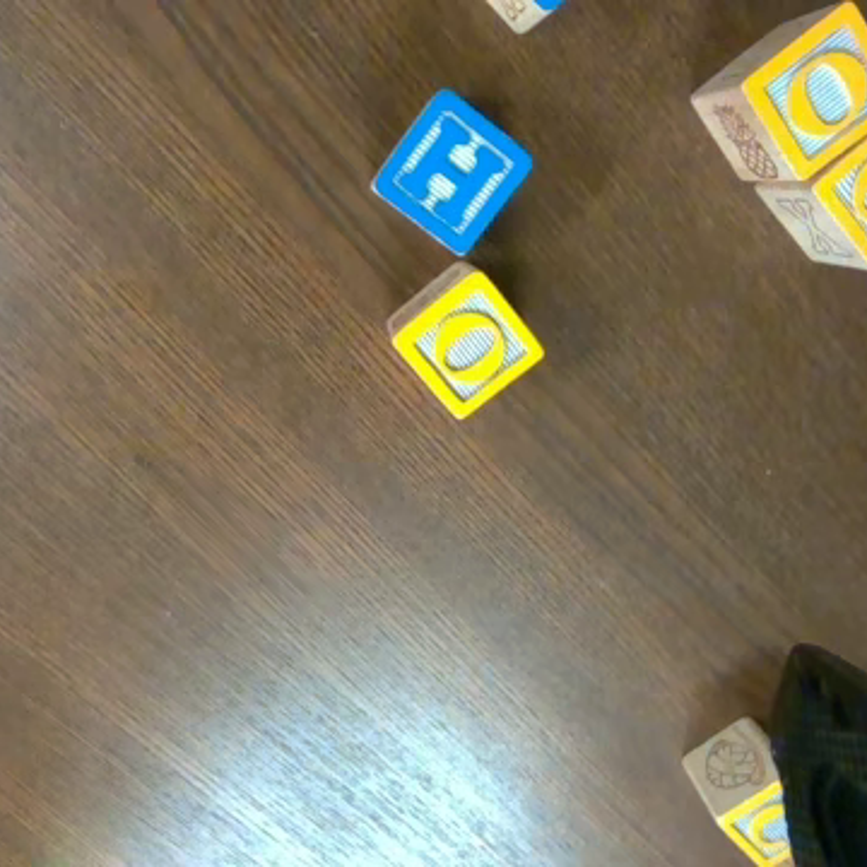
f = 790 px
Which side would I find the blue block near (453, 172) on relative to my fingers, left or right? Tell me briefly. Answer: Relative to the end effector, the blue block near (453, 172) falls on the right.
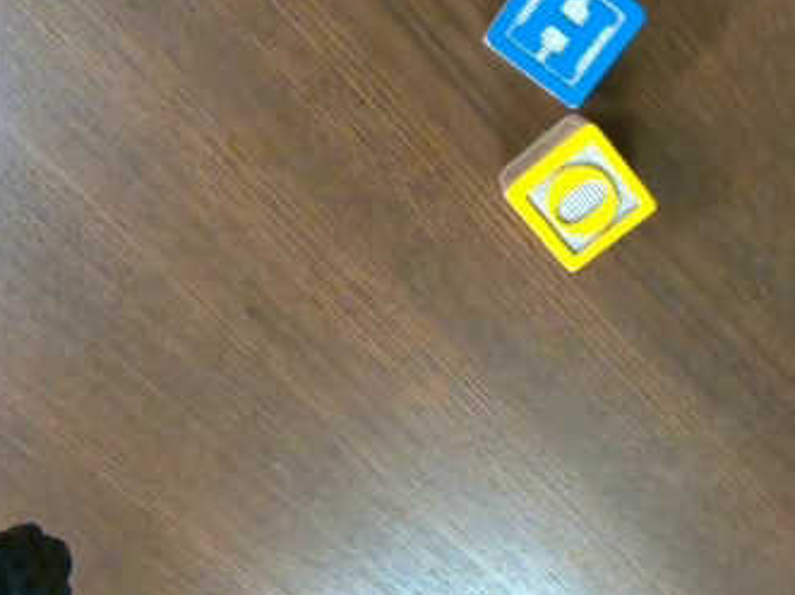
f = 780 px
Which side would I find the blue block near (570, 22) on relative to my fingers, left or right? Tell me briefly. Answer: Relative to the end effector, the blue block near (570, 22) falls on the right.
